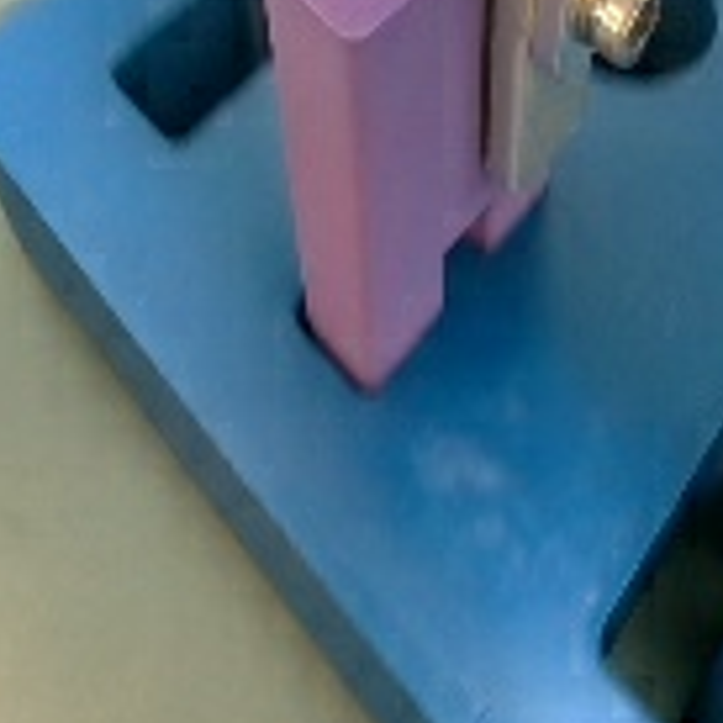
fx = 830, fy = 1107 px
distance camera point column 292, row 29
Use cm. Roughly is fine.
about 11 cm

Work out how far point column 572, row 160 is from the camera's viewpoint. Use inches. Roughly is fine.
about 7 in

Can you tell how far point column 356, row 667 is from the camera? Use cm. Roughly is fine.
about 16 cm

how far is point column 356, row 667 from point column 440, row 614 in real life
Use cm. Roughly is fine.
about 3 cm

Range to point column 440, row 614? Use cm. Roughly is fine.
about 14 cm

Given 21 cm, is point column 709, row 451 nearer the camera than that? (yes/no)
yes

